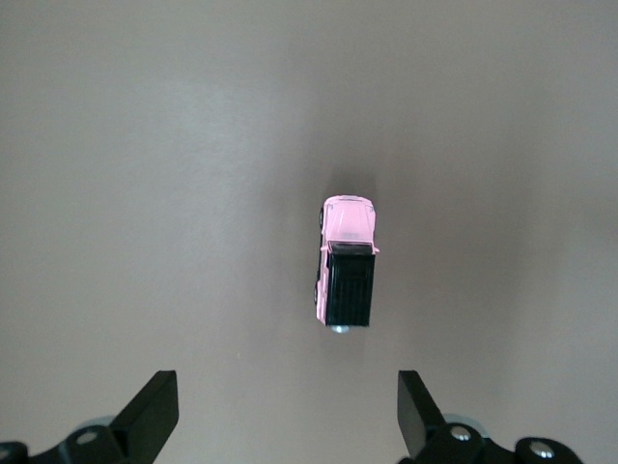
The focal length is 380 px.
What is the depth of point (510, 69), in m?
0.377
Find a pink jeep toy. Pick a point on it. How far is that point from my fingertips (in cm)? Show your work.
Where the fingertips would meet: at (288, 377), depth ≈ 16.4 cm
Pink jeep toy: at (344, 285), depth ≈ 34.3 cm
Forward = object depth - fingertip depth = 34.3 - 16.4 = 17.9 cm
Right of the fingertips ≈ 4.0 cm
Down from the fingertips ≈ -1.7 cm
Total distance = √(forward² + right² + down²) = √(17.9² + 4.0² + (-1.7)²) = 18.4 cm
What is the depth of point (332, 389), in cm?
41.0
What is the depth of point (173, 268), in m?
0.372
